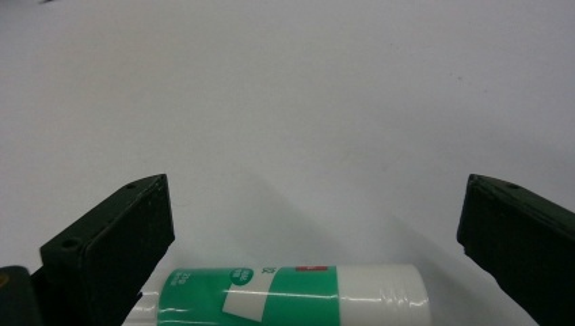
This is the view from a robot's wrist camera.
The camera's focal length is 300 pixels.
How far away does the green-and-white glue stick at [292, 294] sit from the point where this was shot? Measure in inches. about 3.5 inches
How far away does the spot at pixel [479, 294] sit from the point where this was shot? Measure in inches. about 4.2 inches
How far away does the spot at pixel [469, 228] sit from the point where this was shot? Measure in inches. about 3.3 inches
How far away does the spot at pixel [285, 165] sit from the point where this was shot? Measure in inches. about 5.8 inches
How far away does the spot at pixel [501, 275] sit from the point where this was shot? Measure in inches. about 3.0 inches
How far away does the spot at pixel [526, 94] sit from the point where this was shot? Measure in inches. about 6.0 inches
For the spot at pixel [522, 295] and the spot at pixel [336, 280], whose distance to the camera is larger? the spot at pixel [336, 280]
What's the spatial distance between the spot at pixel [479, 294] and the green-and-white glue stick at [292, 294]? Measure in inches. about 2.8 inches
